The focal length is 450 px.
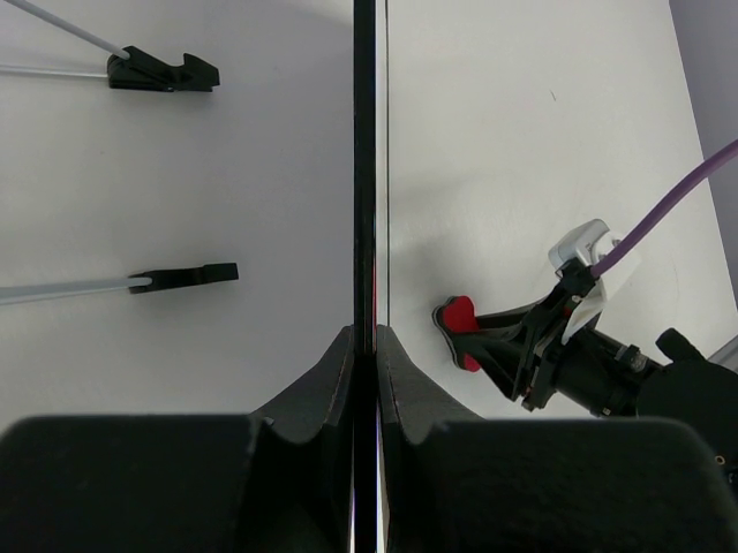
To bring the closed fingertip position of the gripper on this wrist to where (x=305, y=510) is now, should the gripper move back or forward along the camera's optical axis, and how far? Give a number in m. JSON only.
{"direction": "back", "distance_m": 0.093}

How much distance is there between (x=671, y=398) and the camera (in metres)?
0.248

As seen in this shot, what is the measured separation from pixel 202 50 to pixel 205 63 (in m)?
0.032

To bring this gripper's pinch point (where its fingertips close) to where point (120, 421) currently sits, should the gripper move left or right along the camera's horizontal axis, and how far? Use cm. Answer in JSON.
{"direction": "left", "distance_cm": 1.7}

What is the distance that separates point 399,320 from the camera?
419 mm

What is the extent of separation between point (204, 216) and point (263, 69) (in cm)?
13.2

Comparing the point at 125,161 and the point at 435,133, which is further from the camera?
the point at 435,133

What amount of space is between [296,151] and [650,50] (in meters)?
0.563

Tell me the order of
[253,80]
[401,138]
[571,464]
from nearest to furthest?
[571,464]
[253,80]
[401,138]

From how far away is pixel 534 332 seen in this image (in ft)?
1.093

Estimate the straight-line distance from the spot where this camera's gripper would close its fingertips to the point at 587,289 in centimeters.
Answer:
20.3

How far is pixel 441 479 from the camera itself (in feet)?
0.114

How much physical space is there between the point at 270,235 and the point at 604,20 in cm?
54.1

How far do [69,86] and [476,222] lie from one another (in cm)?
35.8

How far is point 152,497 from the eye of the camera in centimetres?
3.0

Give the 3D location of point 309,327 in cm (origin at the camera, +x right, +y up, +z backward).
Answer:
(-5.2, -3.7, -38.0)

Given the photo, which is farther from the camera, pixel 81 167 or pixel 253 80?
pixel 253 80

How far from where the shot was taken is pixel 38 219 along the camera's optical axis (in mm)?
296

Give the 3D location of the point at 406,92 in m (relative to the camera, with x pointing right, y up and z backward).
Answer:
(0.034, 0.184, -0.434)

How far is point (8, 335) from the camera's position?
0.943 feet

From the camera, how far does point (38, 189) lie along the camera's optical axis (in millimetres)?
296

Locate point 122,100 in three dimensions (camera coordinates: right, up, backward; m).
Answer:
(-0.178, 0.131, -0.320)

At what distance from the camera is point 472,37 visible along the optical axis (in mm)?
478

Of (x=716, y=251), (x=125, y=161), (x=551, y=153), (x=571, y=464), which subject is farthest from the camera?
(x=716, y=251)

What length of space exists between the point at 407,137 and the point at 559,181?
0.207 m

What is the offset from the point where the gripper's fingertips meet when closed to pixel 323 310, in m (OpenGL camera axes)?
(-0.039, -0.006, -0.236)

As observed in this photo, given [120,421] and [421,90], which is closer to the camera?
[120,421]
